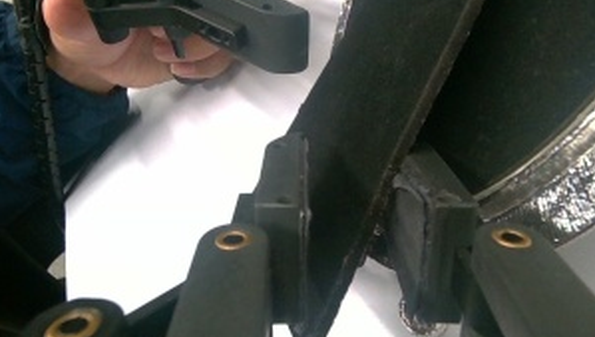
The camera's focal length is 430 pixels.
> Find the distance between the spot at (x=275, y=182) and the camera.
0.079 meters
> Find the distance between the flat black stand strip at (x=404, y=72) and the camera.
0.086 meters
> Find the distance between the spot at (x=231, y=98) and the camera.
0.238 meters
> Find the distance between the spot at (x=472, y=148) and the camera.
0.089 meters
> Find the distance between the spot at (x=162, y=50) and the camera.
0.230 meters
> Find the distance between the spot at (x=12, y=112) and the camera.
0.264 meters
